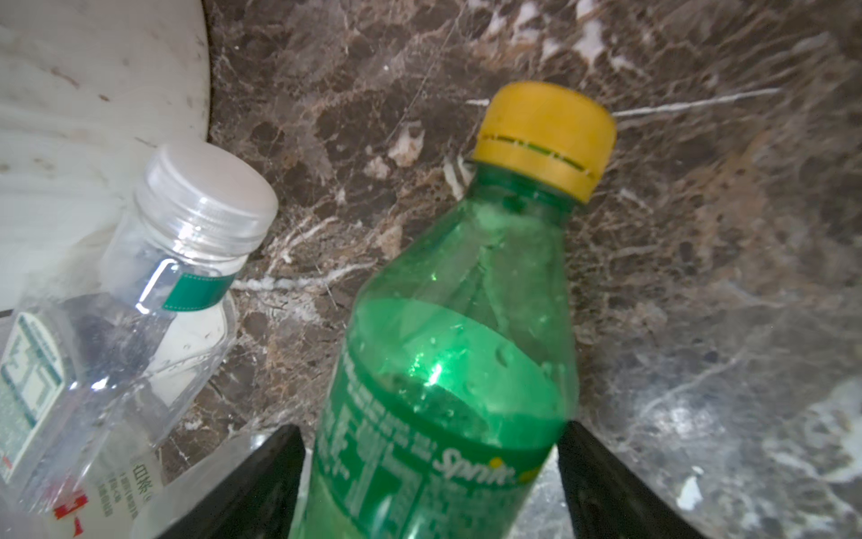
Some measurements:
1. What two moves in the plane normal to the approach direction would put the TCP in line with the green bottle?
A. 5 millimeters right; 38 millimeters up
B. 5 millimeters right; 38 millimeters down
A
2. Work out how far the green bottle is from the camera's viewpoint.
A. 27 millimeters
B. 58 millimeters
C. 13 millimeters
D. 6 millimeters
B
